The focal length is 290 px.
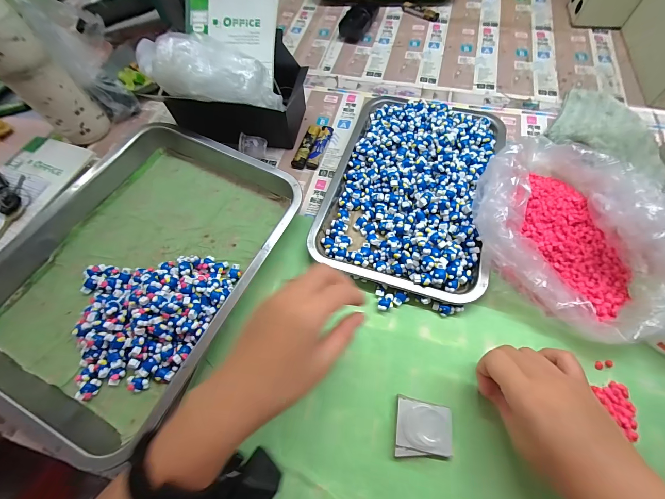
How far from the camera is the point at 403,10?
1.999 feet

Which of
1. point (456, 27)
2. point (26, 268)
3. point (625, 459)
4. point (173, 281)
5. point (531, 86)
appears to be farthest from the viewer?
point (456, 27)

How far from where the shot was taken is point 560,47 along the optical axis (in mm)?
534

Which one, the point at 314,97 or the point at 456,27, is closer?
the point at 314,97

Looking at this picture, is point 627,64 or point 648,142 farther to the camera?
point 627,64

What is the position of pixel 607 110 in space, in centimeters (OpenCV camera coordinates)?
(40.4, -20.5, 43.1)

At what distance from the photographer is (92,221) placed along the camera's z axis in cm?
38.3

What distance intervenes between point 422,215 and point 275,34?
1.116ft

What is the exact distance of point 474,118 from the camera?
0.437 meters

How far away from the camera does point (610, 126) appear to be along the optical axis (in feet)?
1.382

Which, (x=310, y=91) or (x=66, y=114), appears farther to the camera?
(x=310, y=91)

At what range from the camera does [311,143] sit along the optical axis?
0.448 m

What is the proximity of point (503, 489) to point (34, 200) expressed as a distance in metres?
0.633

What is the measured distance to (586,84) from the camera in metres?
0.482

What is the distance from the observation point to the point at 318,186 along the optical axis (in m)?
0.422

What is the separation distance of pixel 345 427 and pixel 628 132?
1.758 ft

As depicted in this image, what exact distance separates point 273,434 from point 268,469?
0.175 feet

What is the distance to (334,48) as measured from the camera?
57.0 cm

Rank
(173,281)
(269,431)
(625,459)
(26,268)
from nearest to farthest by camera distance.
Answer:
1. (625,459)
2. (269,431)
3. (173,281)
4. (26,268)

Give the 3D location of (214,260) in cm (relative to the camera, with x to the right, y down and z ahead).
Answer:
(-14.8, 1.4, 36.7)

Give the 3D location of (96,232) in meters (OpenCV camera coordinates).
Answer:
(-0.308, -0.022, 0.382)

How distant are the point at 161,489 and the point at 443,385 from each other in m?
0.245

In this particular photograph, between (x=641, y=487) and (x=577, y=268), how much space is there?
20.4 cm
